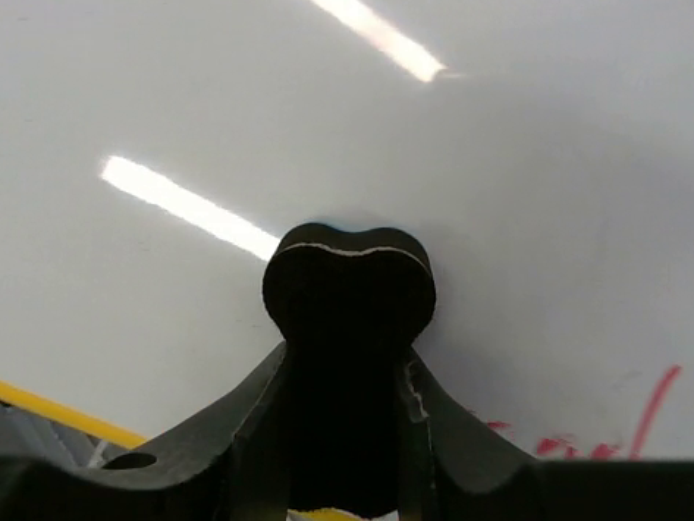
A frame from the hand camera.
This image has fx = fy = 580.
The distance between the camera and point (204, 269) comes out to 166 mm.
Measured from the camera, point (122, 60) is 162 mm away.
The distance from the camera to point (336, 78) is 158 mm.
